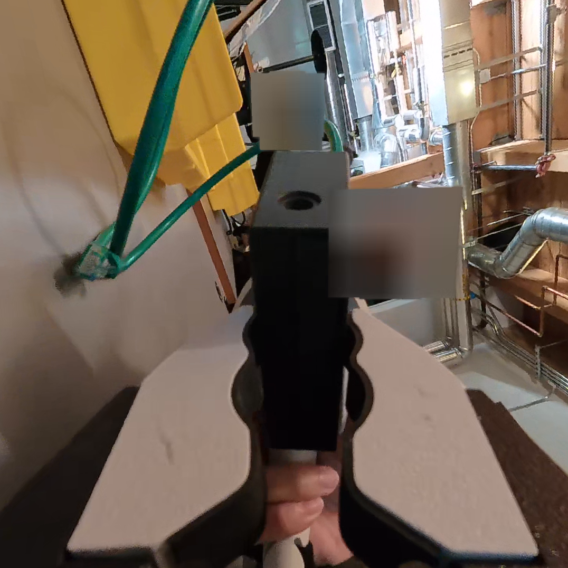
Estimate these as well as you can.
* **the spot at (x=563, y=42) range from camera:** 134.0 inches
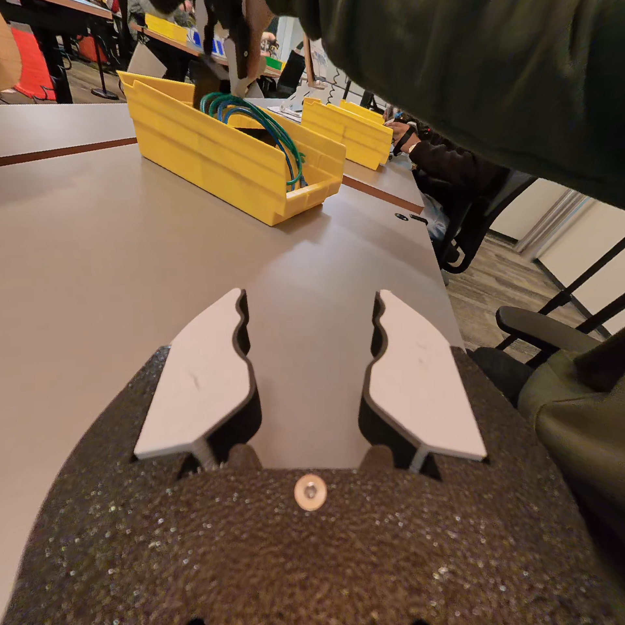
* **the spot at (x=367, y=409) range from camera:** 2.8 inches
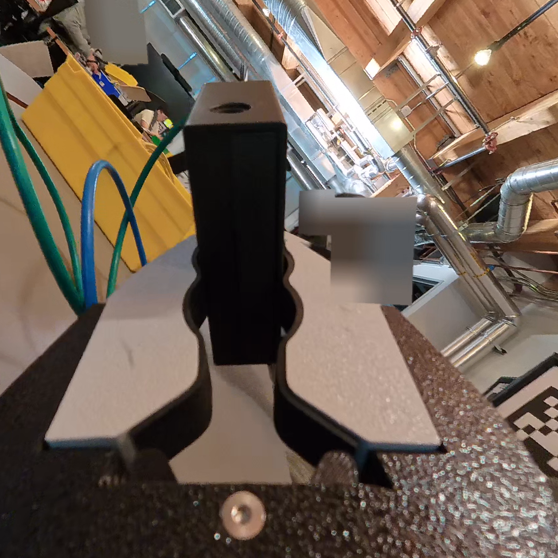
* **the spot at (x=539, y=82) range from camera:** 119.4 inches
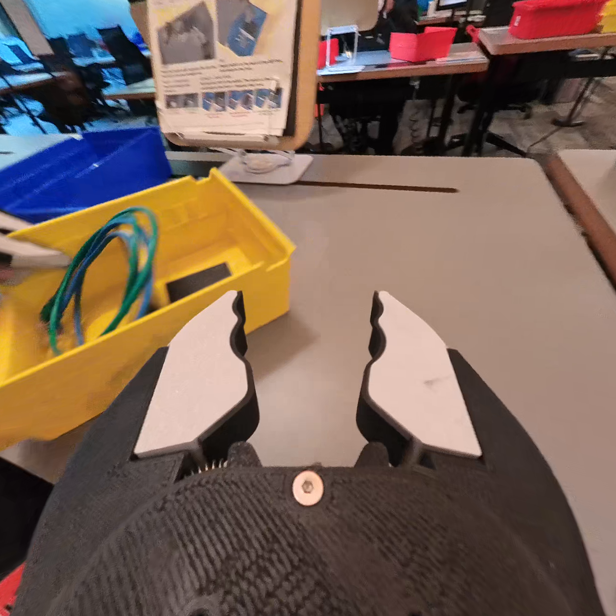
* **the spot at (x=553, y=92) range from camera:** 115.1 inches
